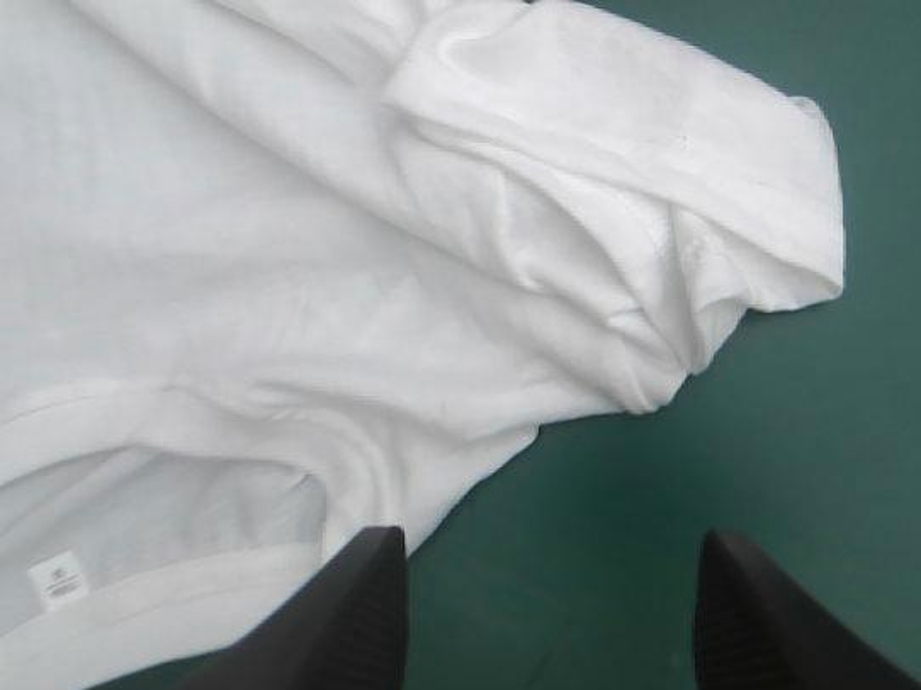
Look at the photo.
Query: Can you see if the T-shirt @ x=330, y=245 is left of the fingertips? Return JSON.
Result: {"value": true}
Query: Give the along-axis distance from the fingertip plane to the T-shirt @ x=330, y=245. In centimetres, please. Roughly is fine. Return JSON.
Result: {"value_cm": 16}
